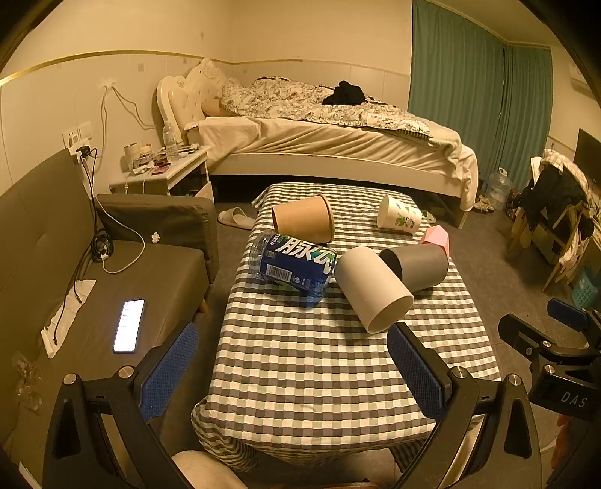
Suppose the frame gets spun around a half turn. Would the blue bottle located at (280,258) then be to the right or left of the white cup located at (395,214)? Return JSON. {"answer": "right"}
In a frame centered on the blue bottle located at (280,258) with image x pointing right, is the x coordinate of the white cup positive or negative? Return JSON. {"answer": "positive"}
